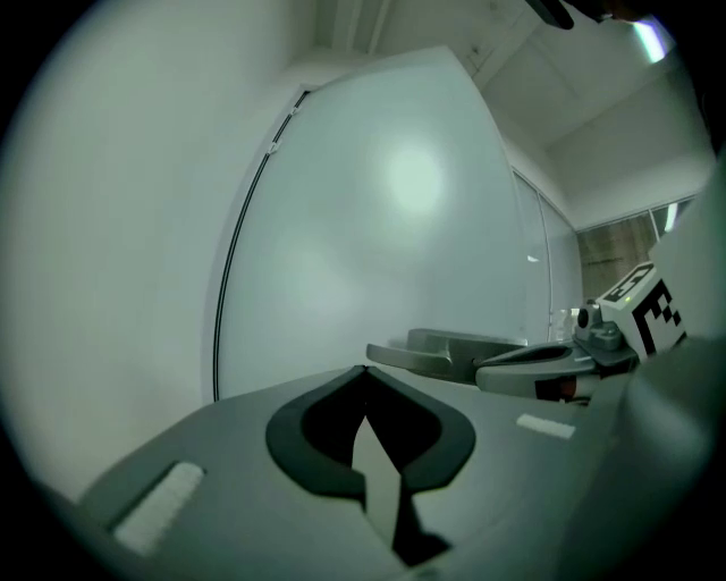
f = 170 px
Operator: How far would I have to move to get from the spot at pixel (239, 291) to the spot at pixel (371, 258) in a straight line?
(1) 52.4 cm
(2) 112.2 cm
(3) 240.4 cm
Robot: (1) 52.4 cm
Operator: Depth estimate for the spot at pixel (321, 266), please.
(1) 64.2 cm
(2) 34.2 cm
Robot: (1) 64.2 cm
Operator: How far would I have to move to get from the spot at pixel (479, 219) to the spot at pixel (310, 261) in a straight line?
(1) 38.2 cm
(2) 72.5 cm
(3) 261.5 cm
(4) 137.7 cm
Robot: (2) 72.5 cm
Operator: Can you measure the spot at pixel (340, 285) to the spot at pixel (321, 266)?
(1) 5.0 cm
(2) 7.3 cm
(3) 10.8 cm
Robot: (3) 10.8 cm
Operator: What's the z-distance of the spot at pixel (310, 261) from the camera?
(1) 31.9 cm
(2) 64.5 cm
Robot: (2) 64.5 cm
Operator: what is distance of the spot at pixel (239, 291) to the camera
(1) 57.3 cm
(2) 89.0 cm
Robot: (1) 57.3 cm
